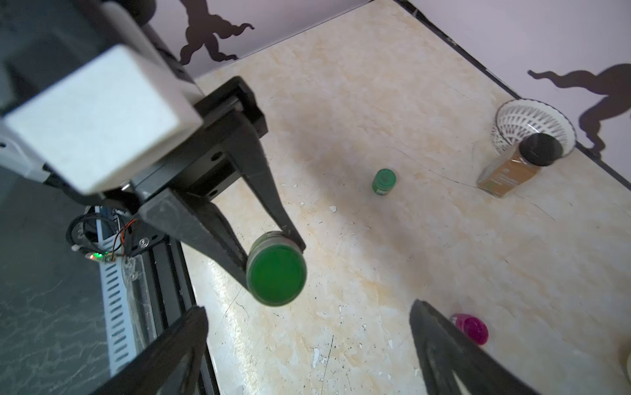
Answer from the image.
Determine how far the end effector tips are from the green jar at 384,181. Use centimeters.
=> approximately 30.7 cm
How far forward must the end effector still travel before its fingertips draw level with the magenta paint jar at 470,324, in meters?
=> approximately 0.124 m
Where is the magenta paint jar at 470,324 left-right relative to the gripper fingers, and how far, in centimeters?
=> right 21.0 cm
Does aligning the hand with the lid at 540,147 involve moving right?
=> yep
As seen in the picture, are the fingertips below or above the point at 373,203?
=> below
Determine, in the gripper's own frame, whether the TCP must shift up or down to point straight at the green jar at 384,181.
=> down
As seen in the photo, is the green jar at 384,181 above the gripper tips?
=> yep
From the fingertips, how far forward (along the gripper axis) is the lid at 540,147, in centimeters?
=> approximately 22.8 cm
